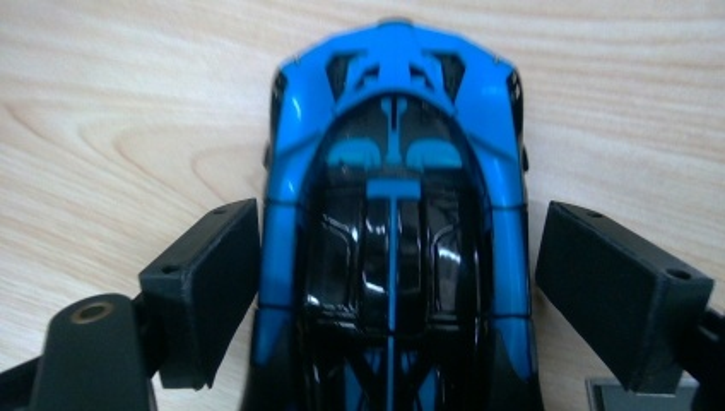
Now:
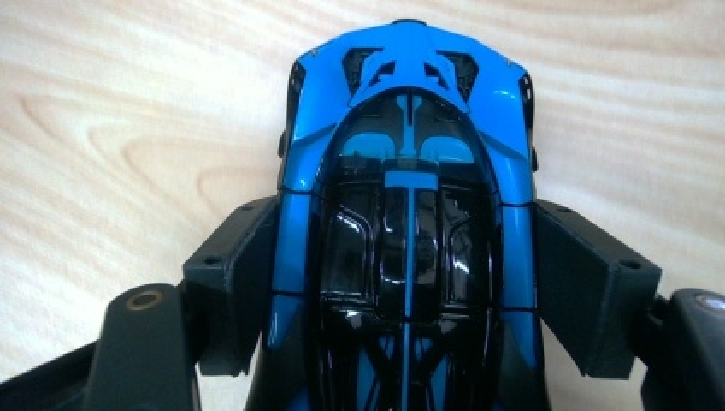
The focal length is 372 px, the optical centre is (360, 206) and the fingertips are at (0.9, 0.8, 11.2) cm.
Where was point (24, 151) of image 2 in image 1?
[13, 155]
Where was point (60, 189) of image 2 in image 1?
[53, 187]
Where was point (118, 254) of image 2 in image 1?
[118, 244]
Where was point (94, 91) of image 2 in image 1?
[80, 90]
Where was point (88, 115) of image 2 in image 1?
[76, 113]
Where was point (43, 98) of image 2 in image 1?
[29, 102]
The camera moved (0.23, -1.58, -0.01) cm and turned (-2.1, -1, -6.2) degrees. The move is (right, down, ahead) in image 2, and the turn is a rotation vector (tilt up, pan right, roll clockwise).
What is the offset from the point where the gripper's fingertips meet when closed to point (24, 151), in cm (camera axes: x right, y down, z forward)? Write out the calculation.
Same point in image 1: (13, 155)
Lens distortion: small
Without the rotation = (13, 155) rotated by (2.1, 1, 6.2) degrees = (31, 105)
Disparity in y = 105 - 151 = -46 px
Pixels from centre = 105 - 206 = -101 px
Depth = (focal length * move down - pixels from centre * move ahead) / disparity = (372 * (-1.58) - (-101) * (-0.01)) / (-46) = (-587.76 - 1.01) / (-46) = -588.77 / (-46) = 12.8 cm
Right of the camera = (x - centre x) * depth / focal length = (24 - 360) * 12.8 / 372 = -11.6 cm
Down from the camera = (y - centre y) * depth / focal length = (151 - 206) * 12.8 / 372 = -1.9 cm
Offset = (right, down, depth) - fingertips = (-11.6, -1.9, 12.8) - (0.9, 0.8, 11.2) = (-12.5, -2.7, 1.6) cm
Between the fingers? no
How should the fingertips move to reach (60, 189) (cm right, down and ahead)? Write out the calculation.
Same point in image 1: (53, 187)
Lens distortion: small
Without the rotation = (53, 187) rotated by (2.1, 1, 6.2) degrees = (67, 141)
Disparity in y = 141 - 189 = -48 px
Pixels from centre = 141 - 206 = -65 px
Depth = (focal length * move down - pixels from centre * move ahead) / disparity = (372 * (-1.58) - (-65) * (-0.01)) / (-48) = (-587.76 - 0.65) / (-48) = -588.41 / (-48) = 12.3 cm
Right of the camera = (x - centre x) * depth / focal length = (60 - 360) * 12.3 / 372 = -9.9 cm
Down from the camera = (y - centre y) * depth / focal length = (189 - 206) * 12.3 / 372 = -0.6 cm
Offset = (right, down, depth) - fingertips = (-9.9, -0.6, 12.3) - (0.9, 0.8, 11.2) = (-10.8, -1.4, 1.1) cm
Between the fingers? no
